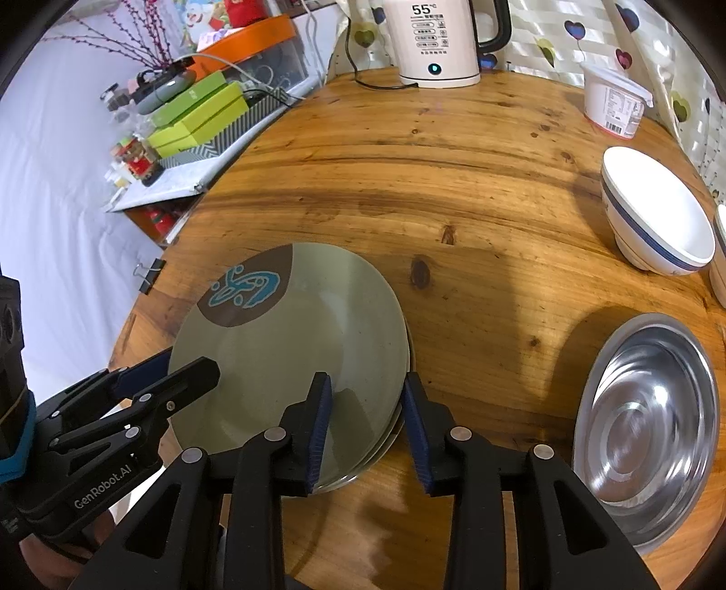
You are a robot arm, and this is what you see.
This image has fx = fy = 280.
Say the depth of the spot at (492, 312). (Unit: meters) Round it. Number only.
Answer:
0.16
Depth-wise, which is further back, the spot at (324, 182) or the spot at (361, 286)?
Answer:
spot at (324, 182)
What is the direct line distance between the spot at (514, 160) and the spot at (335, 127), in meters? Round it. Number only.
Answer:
0.24
